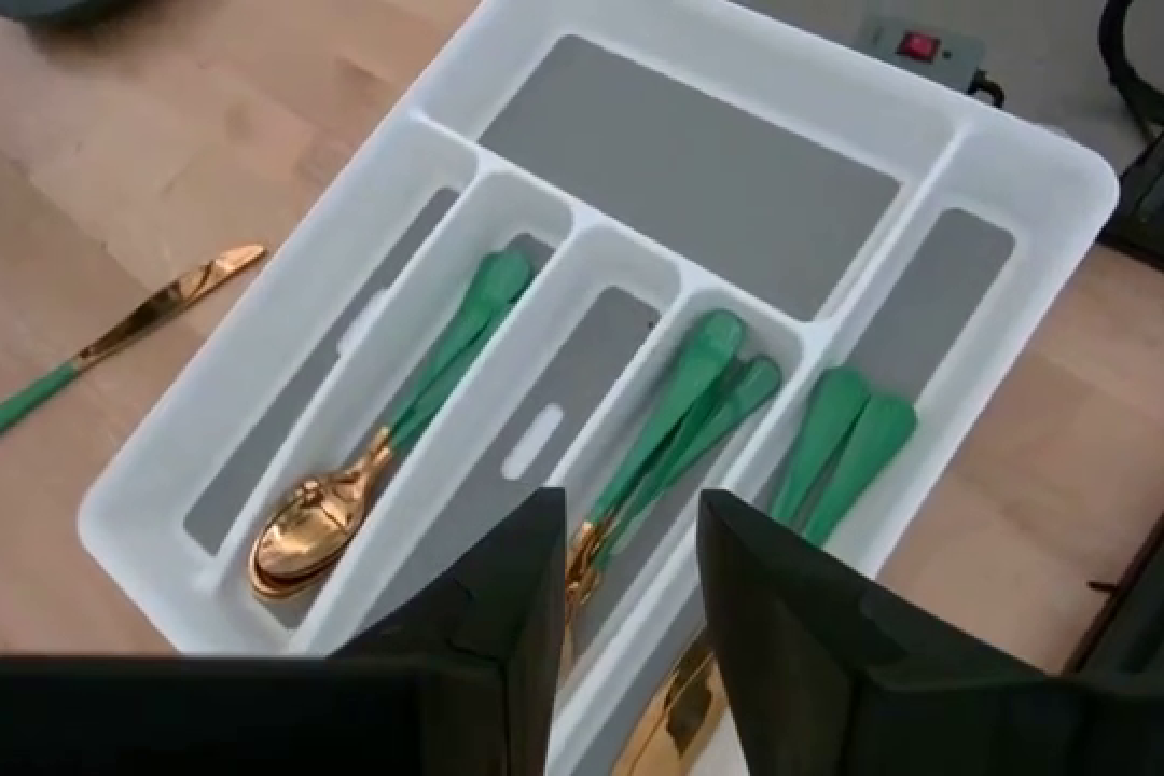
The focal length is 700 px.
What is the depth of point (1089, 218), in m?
0.27
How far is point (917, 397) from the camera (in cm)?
30.6
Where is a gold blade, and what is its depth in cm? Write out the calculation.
Location: (184, 292)
Edges: (77, 365), (254, 243)
Apparent size = √((254 − 77)² + (365 − 243)²) = 215 px
Real size ≈ 12.8 cm
Distance = focal length × real size / apparent size = 700 × 12.8 / 215 = 41.7 cm
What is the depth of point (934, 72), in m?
0.61
